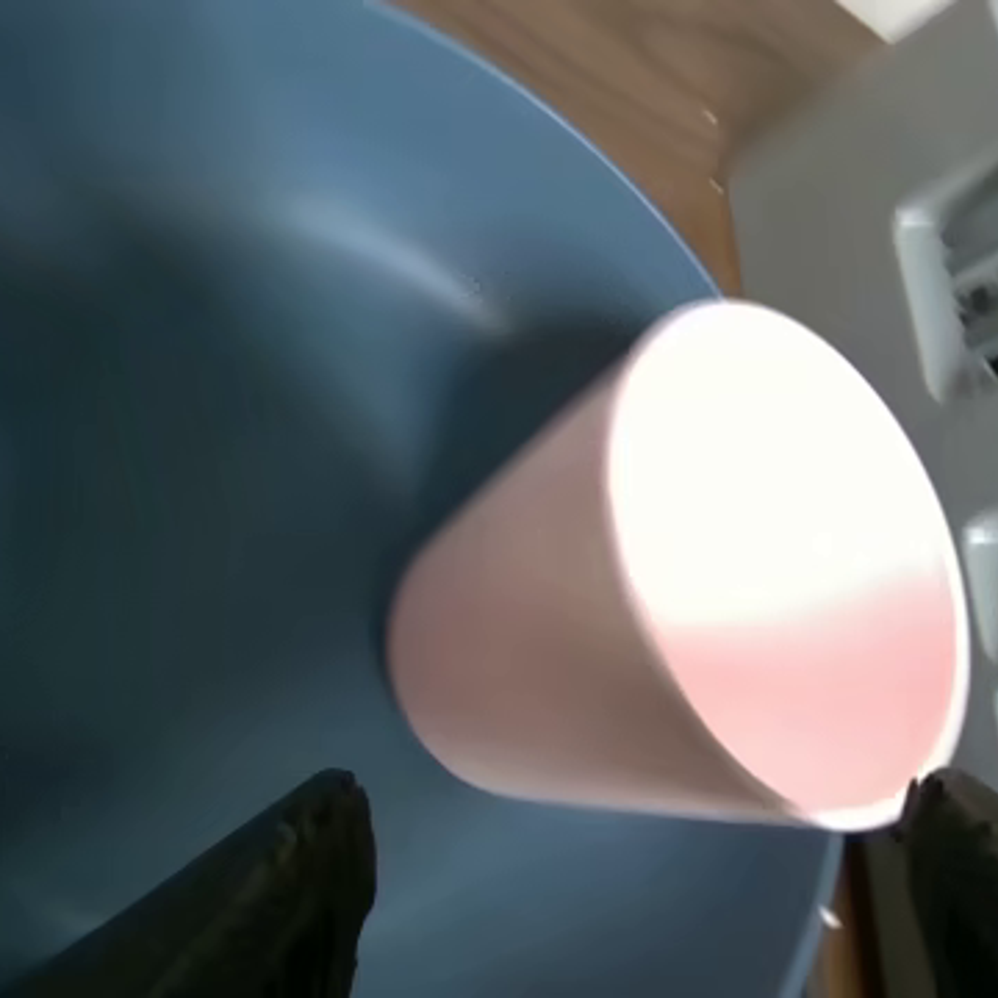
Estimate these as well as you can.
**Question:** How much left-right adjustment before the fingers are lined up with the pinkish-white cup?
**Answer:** 1.8cm to the right

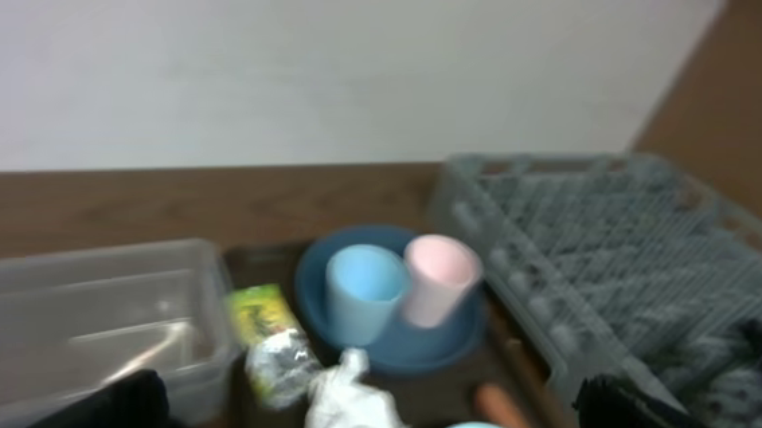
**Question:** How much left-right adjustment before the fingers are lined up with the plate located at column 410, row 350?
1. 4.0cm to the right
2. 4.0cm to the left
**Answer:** 1

